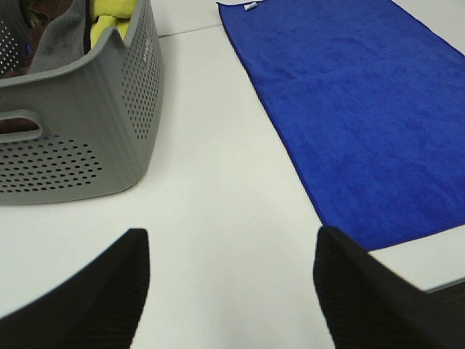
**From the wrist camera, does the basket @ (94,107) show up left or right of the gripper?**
From what I can see, left.

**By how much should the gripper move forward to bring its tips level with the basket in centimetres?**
24.0 centimetres ahead.

